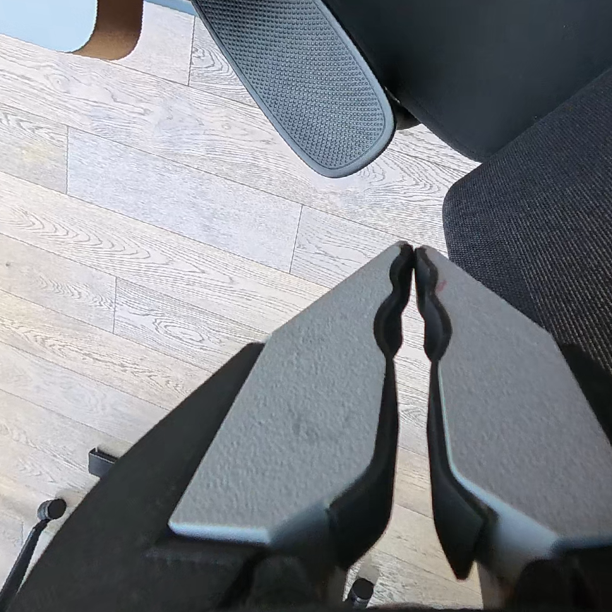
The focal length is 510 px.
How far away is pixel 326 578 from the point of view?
0.245ft

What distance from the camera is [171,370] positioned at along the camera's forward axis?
57.10 inches

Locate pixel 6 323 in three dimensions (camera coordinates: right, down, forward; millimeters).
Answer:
(-787, 45, 1648)

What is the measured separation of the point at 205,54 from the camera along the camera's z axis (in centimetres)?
111.9

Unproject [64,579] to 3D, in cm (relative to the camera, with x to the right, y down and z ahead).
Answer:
(-2.6, 3.2, 6.8)

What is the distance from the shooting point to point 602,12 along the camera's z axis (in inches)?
17.08

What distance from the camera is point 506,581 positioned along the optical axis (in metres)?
0.07

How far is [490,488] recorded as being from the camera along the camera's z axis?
0.07 m

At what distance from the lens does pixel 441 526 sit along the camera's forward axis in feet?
0.25

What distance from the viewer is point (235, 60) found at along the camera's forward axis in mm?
432

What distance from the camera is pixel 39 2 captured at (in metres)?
0.31

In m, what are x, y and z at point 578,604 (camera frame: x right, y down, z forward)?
(0.032, 0.034, 0.053)
